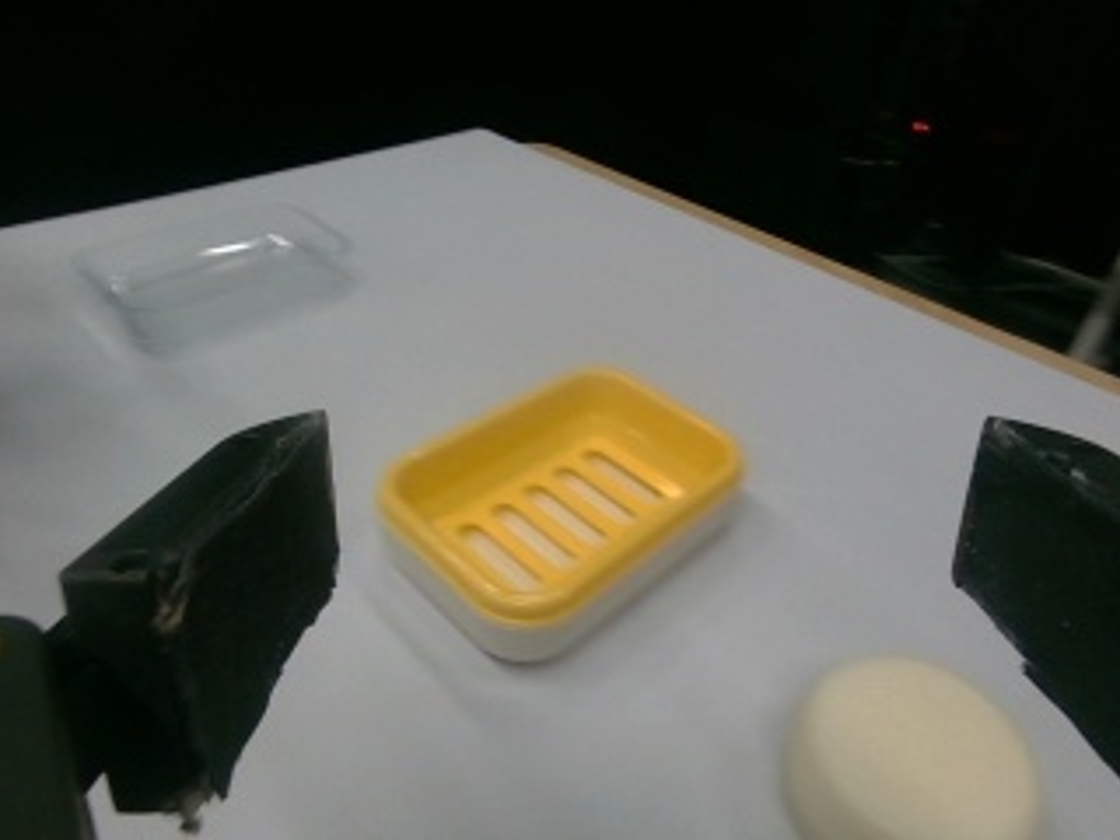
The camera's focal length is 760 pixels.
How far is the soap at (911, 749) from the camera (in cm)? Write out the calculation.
True size ≈ 6.6 cm
Edges: (782, 749), (1027, 749)
Size in the image = 1027 − 782 = 245 px
Distance from the camera = focal length × true size / size in the image = 760 × 6.6 / 245 = 20.5 cm
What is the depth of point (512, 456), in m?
0.322
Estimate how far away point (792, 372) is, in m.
0.420
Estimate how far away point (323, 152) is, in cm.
74.5
